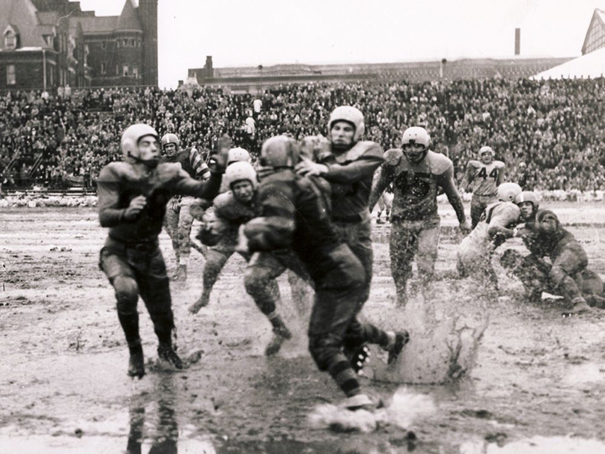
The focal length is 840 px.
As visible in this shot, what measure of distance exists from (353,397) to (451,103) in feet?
103

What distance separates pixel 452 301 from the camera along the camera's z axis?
9.57 meters

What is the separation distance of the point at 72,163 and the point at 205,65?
41623 mm

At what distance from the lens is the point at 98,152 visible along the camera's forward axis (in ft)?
112

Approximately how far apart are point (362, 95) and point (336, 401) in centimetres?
3211

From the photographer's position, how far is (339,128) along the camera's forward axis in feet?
20.4

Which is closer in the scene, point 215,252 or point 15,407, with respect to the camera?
point 15,407

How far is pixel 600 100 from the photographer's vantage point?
113 ft

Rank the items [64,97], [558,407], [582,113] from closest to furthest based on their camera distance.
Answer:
[558,407], [582,113], [64,97]

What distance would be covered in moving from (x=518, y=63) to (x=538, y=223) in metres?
68.0

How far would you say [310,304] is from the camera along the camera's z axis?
8336mm

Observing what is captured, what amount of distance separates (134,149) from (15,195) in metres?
27.3

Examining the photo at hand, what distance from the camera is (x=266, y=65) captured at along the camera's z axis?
7056cm

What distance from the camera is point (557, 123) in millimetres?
32812

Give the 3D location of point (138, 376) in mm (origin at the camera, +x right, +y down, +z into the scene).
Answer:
(-1217, 1109, 6242)

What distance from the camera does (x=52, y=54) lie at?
69.4 metres

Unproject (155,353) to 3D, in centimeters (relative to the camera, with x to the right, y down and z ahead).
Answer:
(-127, 110, 729)

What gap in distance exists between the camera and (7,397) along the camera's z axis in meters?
5.88

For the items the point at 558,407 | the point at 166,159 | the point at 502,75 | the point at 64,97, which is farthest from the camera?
the point at 502,75

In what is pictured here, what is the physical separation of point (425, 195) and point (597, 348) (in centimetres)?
235

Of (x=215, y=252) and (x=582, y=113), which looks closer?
(x=215, y=252)

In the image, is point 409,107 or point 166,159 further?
point 409,107

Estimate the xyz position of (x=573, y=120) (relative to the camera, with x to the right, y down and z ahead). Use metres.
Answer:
(10.55, -4.14, 32.84)
